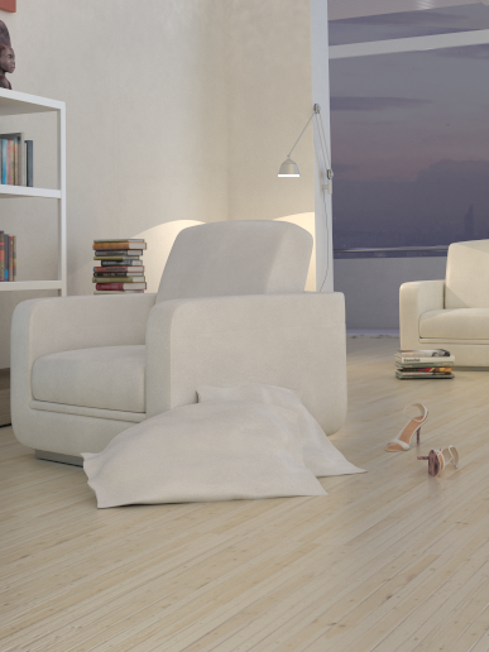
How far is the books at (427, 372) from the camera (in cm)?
678.5
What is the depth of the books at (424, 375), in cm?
678.4
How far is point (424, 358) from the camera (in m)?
6.772
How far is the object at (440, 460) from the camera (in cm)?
366.4
